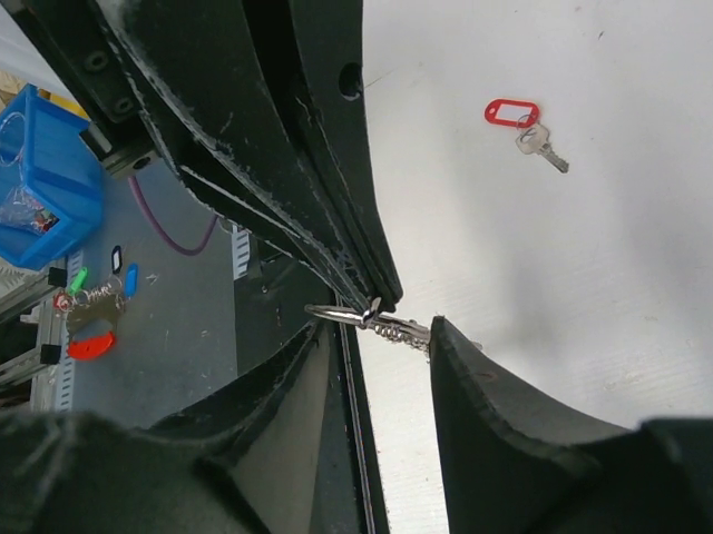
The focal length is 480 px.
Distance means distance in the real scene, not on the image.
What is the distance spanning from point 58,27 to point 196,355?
1.639ft

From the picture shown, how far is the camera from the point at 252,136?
0.110 meters

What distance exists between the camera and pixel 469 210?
40.0 centimetres

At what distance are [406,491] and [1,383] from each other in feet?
2.386

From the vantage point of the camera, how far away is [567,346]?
12.93 inches

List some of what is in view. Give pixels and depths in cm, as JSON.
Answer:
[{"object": "blue bin", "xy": [27, 178], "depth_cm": 68.0}]

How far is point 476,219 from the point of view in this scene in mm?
394

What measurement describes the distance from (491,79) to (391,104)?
0.104 meters

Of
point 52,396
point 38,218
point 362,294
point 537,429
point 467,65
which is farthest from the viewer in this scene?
point 38,218

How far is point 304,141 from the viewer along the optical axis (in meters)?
0.123

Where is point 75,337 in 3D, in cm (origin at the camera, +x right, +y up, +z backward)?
(-40.9, -10.3, -71.9)

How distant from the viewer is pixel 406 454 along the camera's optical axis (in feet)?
1.241

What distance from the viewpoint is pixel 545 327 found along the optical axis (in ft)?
1.116

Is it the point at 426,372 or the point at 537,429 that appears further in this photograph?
the point at 426,372

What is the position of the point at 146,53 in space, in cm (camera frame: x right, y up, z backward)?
(-3.6, 3.7, -8.5)

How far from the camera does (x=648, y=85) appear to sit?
1.113 ft

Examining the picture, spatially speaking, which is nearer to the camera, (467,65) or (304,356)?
(304,356)

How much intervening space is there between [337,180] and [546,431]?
88 millimetres
